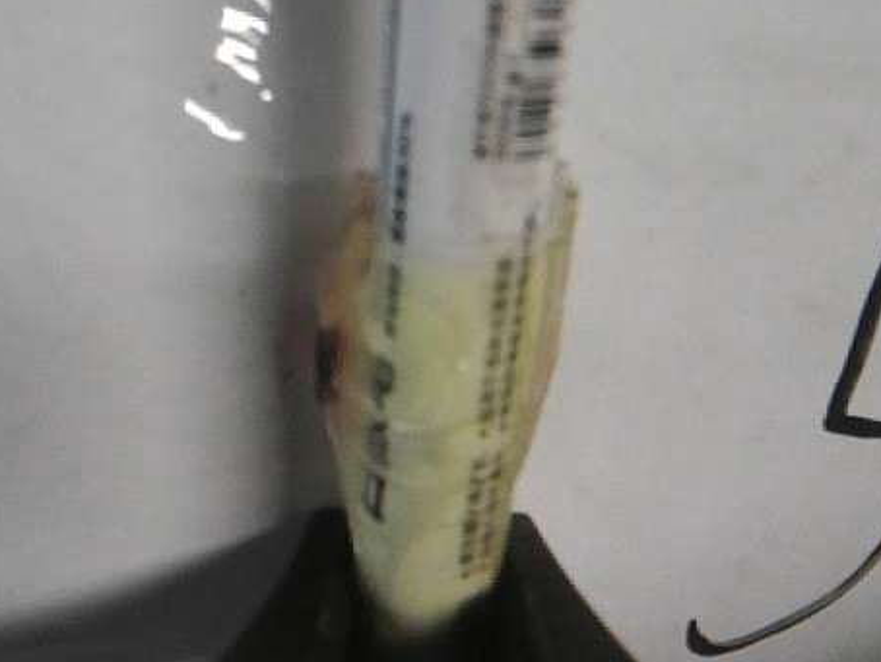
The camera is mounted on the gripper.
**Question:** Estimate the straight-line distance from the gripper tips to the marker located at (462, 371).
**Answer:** 0.044 metres.

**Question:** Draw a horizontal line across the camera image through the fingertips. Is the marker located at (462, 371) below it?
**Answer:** No.

